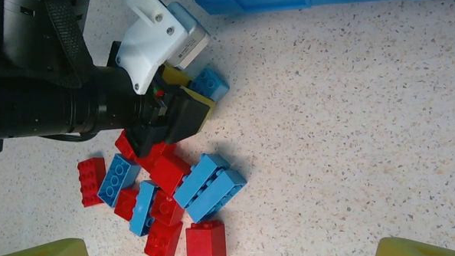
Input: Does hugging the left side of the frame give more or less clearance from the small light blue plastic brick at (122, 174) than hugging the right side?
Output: less
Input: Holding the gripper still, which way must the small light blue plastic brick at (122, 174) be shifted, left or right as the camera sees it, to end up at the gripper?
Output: right
